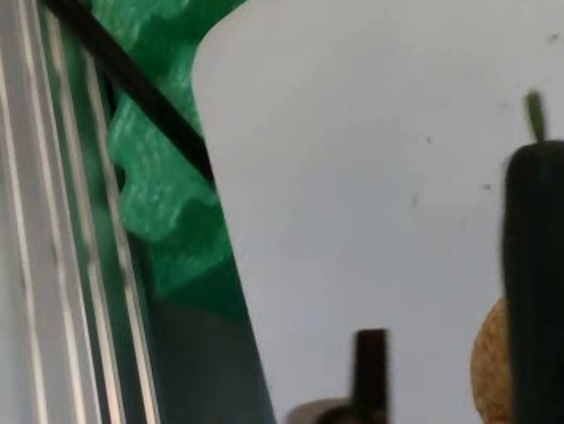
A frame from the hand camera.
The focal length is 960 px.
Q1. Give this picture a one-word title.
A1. Tabletop

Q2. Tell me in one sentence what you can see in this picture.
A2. A white surface with a rounded corner holds a long dark object with a green stem-like tip and a rough brown item partly behind it, with bumpy green material and a black rod off to the left.

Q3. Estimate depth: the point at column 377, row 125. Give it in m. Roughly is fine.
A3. about 0.48 m

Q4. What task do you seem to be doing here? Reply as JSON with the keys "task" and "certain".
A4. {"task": "possibly handling items on a white surface", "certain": false}

